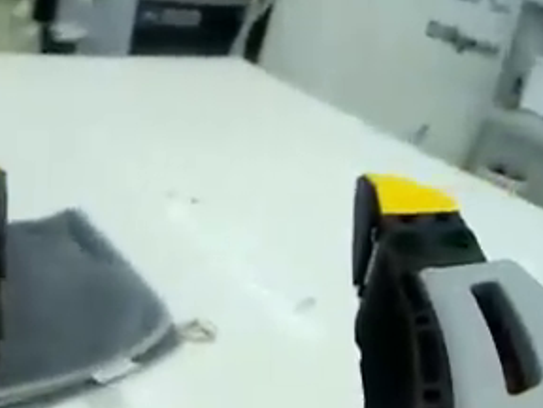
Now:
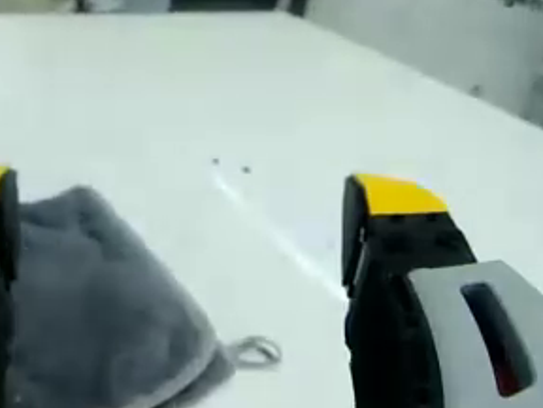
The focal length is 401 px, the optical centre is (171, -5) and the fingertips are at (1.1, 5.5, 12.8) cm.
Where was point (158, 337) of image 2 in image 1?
[133, 314]
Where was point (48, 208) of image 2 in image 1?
[46, 225]
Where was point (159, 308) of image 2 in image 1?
[133, 296]
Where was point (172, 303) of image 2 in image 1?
[143, 293]
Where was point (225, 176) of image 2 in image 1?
[178, 206]
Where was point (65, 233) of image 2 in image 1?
[61, 243]
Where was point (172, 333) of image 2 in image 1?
[143, 312]
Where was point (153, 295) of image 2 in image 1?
[129, 287]
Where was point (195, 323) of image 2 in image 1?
[157, 308]
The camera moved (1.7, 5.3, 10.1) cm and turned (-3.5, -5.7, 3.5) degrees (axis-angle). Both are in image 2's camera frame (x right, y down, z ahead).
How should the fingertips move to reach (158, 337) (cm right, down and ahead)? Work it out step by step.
Match in image 1: (133, 314)
Lens distortion: too large to triangulate
Depth by eye: about 15.9 cm
Right of the camera: about -0.7 cm
Down from the camera: about 18.7 cm
Offset = (right, down, depth) - fingertips = (-0.7, 18.7, 15.9) - (1.1, 5.5, 12.8) = (-1.8, 13.2, 3.1) cm
Would closing now pinch that exact spot? no
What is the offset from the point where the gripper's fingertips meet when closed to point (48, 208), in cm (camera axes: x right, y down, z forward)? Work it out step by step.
Match in image 1: (46, 225)
Lens distortion: too large to triangulate
Depth by eye: about 25.6 cm
Right of the camera: about -9.1 cm
Down from the camera: about 15.8 cm
Offset = (right, down, depth) - fingertips = (-9.1, 15.8, 25.6) - (1.1, 5.5, 12.8) = (-10.2, 10.3, 12.8) cm
Would closing now pinch that exact spot? no
